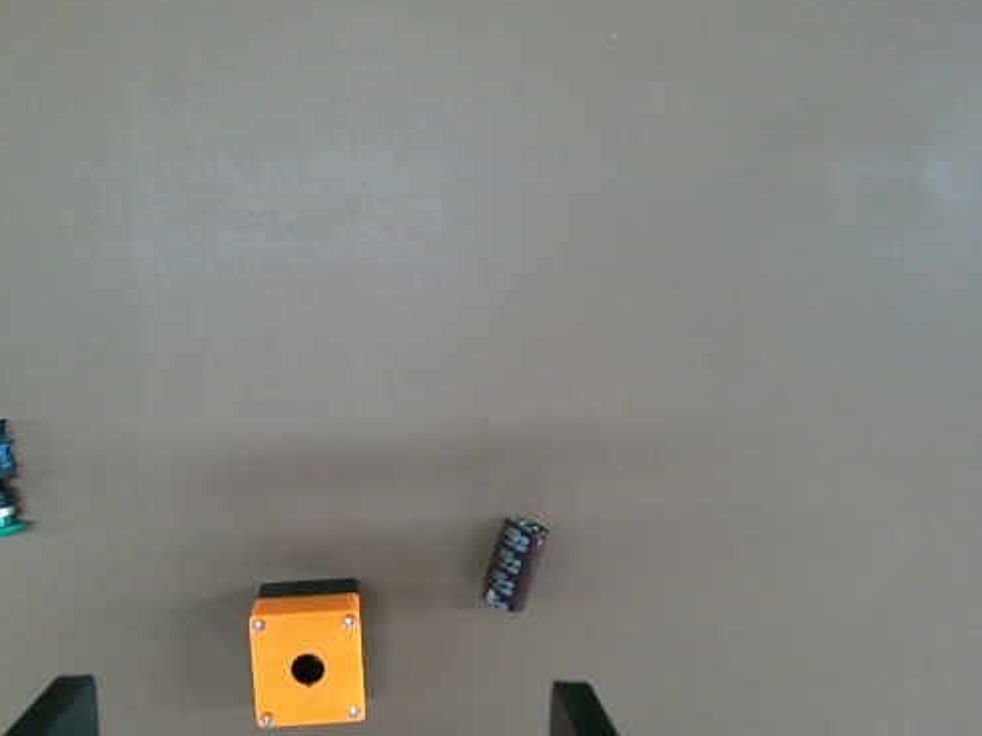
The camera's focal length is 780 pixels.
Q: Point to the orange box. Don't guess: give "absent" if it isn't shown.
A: (x=304, y=659)
